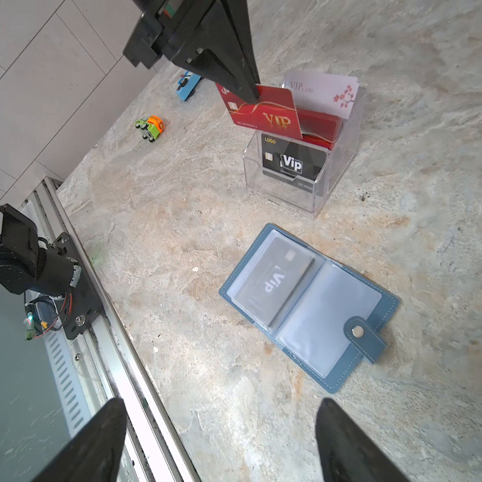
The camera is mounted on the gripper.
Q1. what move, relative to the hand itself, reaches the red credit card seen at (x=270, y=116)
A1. The move is 5.7 centimetres to the right, 8.6 centimetres up and 22.9 centimetres forward.

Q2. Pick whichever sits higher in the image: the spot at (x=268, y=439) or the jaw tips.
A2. The jaw tips are higher in the image.

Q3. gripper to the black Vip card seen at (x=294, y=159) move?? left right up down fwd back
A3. Roughly 9.6 centimetres to the right, 4.3 centimetres up and 26.6 centimetres forward.

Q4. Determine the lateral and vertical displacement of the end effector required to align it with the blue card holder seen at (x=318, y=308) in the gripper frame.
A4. To center the blue card holder seen at (x=318, y=308) on the tool axis, the gripper moves 10.8 centimetres to the right and 7.7 centimetres down.

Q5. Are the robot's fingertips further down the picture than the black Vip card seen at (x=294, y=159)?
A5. Yes.

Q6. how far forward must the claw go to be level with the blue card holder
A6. I'd say 16.1 centimetres.

